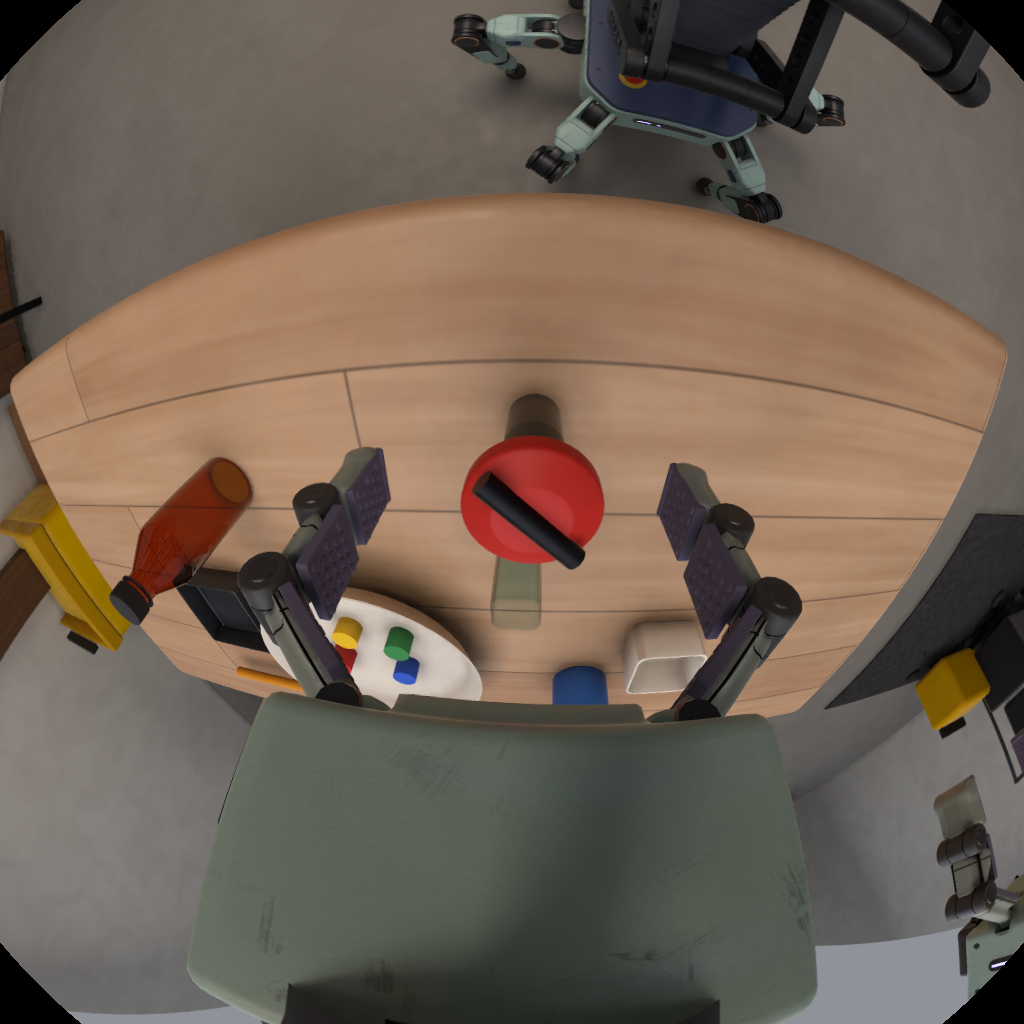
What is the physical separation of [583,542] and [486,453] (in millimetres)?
62

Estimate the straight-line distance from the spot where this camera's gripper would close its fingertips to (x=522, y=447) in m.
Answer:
0.03

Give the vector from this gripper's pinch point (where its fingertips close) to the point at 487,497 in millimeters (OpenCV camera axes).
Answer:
(-15, 4, 22)

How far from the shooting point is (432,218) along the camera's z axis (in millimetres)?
190

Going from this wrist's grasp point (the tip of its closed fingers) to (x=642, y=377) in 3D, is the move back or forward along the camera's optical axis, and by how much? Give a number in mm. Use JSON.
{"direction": "forward", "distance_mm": 103}

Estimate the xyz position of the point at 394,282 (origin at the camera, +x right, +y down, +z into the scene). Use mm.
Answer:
(-72, -141, 213)

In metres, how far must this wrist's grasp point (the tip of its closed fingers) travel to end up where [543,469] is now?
0.03

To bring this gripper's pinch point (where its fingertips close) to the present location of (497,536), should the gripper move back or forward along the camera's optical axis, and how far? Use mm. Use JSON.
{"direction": "forward", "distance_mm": 42}

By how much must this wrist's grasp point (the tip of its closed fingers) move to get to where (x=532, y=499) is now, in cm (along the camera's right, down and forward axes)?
(0.4, 0.5, 2.9)

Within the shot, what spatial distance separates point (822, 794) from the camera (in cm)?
439.8

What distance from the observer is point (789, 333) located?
210mm

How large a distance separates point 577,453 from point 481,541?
0.203 ft

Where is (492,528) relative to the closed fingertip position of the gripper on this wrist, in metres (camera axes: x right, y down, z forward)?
(-0.013, 0.017, 0.039)

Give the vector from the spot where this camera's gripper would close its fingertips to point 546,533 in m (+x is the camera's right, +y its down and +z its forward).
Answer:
(0.010, 0.019, 0.033)

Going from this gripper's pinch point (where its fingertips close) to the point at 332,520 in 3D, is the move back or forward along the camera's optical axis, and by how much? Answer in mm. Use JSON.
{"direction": "back", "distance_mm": 37}

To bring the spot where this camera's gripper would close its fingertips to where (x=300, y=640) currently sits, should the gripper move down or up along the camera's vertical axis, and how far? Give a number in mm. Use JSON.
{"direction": "down", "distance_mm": 36}

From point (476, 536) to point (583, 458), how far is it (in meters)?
0.06

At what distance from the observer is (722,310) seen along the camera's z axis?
209 mm

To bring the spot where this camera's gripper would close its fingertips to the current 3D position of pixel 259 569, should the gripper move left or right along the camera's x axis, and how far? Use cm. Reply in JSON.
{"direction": "left", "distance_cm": 6.6}

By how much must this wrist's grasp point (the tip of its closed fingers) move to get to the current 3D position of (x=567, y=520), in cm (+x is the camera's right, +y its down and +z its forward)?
(1.9, 1.4, 3.4)
